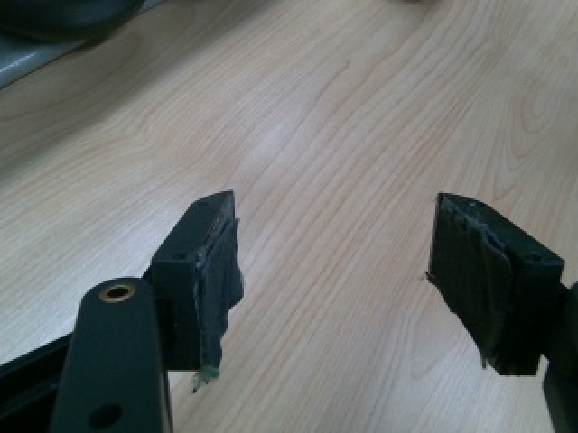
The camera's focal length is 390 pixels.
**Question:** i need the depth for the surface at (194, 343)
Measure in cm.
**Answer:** 7.5 cm

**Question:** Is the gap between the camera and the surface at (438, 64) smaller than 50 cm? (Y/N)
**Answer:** Y

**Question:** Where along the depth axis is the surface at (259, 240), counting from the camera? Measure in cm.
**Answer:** 18.7 cm

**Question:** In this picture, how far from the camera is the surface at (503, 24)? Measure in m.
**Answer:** 0.335 m

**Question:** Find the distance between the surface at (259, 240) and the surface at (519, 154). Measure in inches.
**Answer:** 7.8 in

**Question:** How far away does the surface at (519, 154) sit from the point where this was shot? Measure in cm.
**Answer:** 26.7 cm

